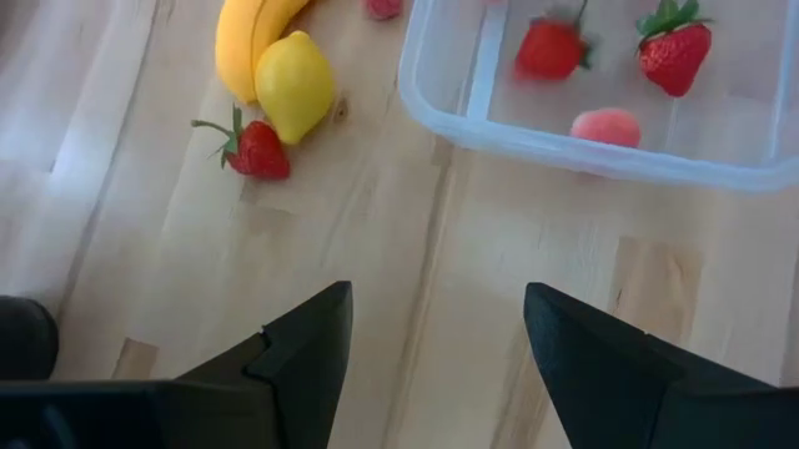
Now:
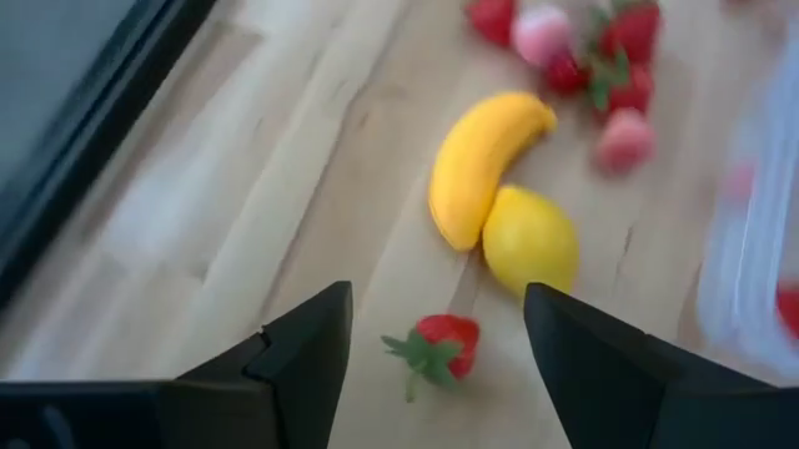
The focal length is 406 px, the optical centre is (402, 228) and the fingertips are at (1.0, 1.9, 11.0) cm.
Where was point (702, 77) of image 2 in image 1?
out of view
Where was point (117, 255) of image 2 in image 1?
out of view
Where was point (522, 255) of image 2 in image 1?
[278, 92]
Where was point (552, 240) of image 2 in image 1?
[304, 77]
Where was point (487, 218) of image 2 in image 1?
[256, 66]
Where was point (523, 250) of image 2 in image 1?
[278, 86]
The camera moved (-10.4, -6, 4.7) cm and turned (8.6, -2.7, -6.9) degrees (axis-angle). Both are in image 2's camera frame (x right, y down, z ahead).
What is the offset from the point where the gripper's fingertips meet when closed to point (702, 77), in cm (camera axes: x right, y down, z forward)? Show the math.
In image 1: out of view, so can't triangulate
Estimated depth ≈ 23.9 cm
Right of the camera ≈ 17.9 cm
Down from the camera ≈ -9.0 cm
Offset = (right, down, depth) - fingertips = (17.9, -9.0, 23.9) - (1.0, 1.9, 11.0) = (16.9, -10.9, 12.9) cm
Would closing now pinch that exact spot? no
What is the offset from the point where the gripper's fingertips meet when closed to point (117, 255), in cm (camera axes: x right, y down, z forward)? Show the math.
In image 1: out of view, so can't triangulate
Estimated depth ≈ 23.5 cm
Right of the camera ≈ -16.7 cm
Down from the camera ≈ 1.6 cm
Offset = (right, down, depth) - fingertips = (-16.7, 1.6, 23.5) - (1.0, 1.9, 11.0) = (-17.7, -0.3, 12.5) cm
Would closing now pinch that exact spot? no
